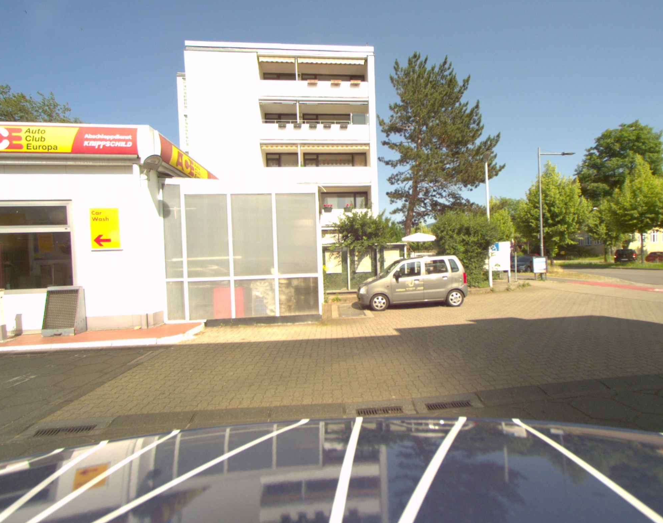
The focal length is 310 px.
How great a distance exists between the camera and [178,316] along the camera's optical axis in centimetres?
767

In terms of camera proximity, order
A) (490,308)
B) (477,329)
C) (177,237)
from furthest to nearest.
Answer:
(490,308), (177,237), (477,329)

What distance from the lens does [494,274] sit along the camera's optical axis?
48.7 feet

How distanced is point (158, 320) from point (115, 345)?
104 centimetres

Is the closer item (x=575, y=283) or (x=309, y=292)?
(x=309, y=292)

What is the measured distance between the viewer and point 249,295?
24.7 feet

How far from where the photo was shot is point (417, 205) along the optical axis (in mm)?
21758

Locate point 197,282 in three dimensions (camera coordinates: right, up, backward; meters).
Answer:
(-3.09, -0.50, -7.50)

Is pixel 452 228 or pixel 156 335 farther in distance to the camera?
pixel 452 228

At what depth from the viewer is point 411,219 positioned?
21.3m

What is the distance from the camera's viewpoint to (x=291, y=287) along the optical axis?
751 cm

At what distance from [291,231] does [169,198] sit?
2951 mm

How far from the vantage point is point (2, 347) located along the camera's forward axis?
256 inches

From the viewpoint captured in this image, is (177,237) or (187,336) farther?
(177,237)

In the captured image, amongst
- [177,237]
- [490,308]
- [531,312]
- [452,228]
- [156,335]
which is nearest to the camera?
[156,335]

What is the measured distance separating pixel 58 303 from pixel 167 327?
80.2 inches

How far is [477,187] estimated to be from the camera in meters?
20.5

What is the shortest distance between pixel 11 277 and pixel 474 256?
2499 centimetres

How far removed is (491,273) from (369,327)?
8089 mm

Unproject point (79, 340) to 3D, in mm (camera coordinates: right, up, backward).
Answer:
(-5193, -1645, -6896)

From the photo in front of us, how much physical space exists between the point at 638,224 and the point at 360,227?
25223 millimetres

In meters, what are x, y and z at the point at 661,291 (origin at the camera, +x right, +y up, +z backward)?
(13.10, -1.19, -10.88)

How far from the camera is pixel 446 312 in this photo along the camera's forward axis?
882 centimetres
